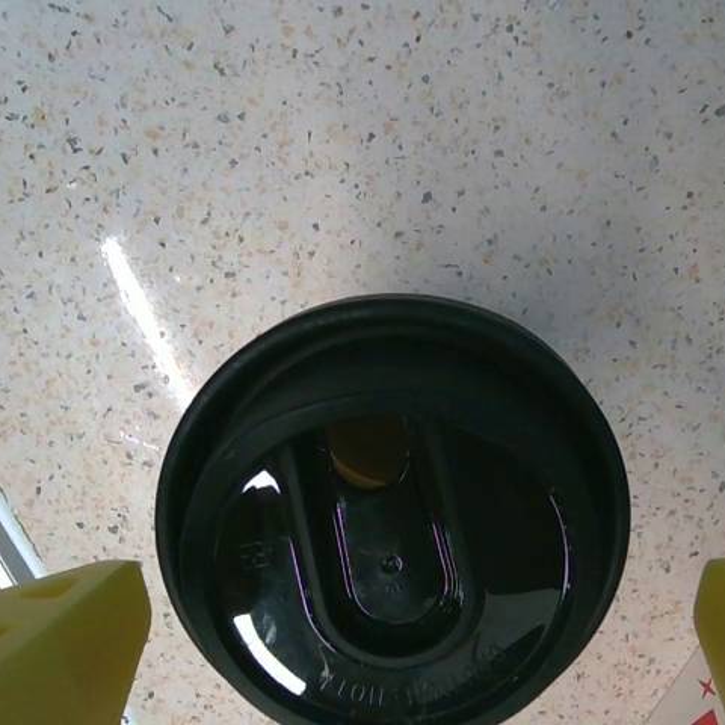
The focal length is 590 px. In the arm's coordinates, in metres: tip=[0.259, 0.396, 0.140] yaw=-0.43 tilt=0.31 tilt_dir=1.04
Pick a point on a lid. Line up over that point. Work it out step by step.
Lid: at (394, 527)
Spot straight below the gripper: (418, 560)
Offset right in the image ≈ -0.004 m
Offset up in the image ≈ 0.006 m
Image right, in the arm's axes = (cos(yaw), sin(yaw)) = (cos(-0.43), sin(-0.43)) = (0.909, -0.417)
Image up, in the arm's axes = (-sin(yaw), cos(yaw)) = (0.417, 0.909)
Move = offset right × image right + offset up × image up = -0.004 × (0.909, -0.417) + 0.006 × (0.417, 0.909) = (-0.001, 0.007) m
Target = tip + move = (0.259, 0.396) + (-0.001, 0.007) = (0.258, 0.403) m
Distance to move = √((-0.001)² + 0.007²) = 0.007 m
Lined up to begin with (within 0.02 m)? 0.007 < 0.02, so yes
